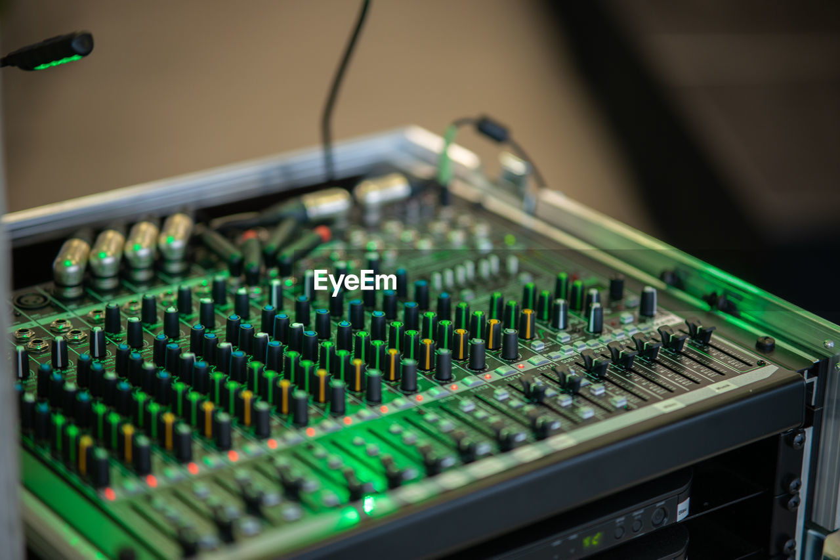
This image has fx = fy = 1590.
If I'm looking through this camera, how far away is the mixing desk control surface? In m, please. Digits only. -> 0.909
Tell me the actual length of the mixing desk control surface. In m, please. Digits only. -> 0.440
